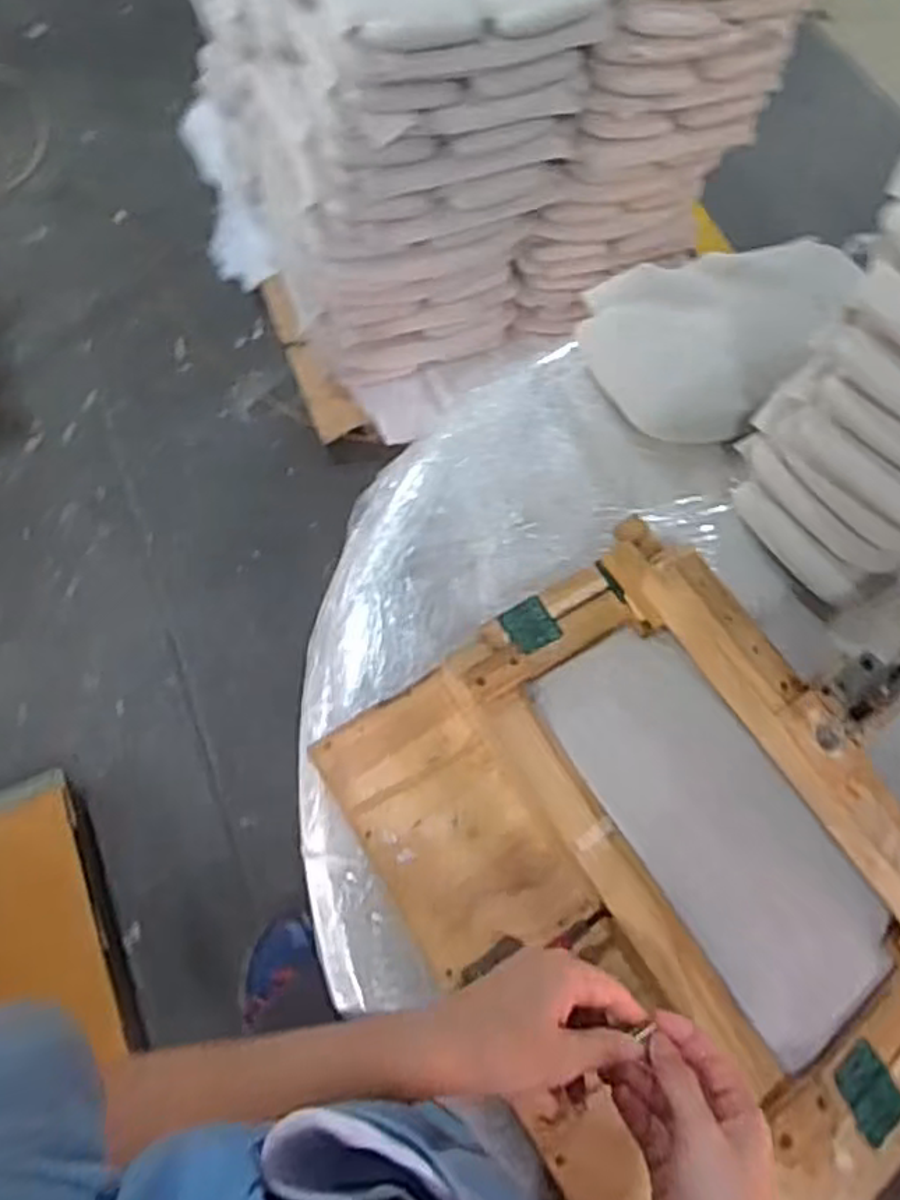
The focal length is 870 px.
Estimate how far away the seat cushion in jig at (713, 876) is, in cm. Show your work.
Opposite edges: (598, 645), (851, 1017)
True span ≈ 39.3 cm
Span in pixels = √((851 - 598)² + (1017 - 645)²) = 450 px
Depth = focal length · true span / span in pixels = 870 · 39.3 / 450 = 76.0 cm
